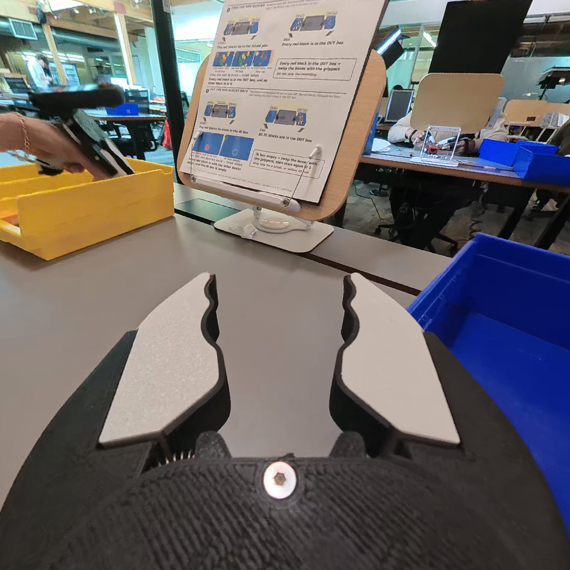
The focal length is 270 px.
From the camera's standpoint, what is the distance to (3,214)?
49.2 cm

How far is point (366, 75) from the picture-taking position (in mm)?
375

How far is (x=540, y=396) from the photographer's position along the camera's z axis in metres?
0.268

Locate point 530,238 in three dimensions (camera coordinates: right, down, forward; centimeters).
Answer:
(232.8, -43.4, 264.3)

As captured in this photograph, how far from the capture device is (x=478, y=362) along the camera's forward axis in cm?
30.2

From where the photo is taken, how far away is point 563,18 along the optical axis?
4.523 metres

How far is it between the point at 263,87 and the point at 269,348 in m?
0.408

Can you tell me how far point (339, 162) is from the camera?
391mm

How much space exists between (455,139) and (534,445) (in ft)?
5.282

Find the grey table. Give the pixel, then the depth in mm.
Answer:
[61, 316], 321 mm

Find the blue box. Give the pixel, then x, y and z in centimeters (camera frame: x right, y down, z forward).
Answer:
[517,316], at (29.2, 4.1, 34.8)

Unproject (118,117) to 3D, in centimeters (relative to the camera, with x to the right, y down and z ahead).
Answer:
(-167.8, -168.2, 274.8)

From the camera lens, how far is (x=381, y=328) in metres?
0.092

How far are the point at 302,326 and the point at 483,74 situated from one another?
1.527 metres

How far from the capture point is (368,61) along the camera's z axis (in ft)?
1.229

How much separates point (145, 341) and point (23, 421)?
234 mm

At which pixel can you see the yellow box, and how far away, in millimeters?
(97, 208), 456 millimeters

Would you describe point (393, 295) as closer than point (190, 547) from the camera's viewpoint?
No

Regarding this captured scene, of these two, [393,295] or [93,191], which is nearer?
[393,295]

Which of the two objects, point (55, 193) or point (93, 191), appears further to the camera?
point (93, 191)

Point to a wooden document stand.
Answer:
[360,116]
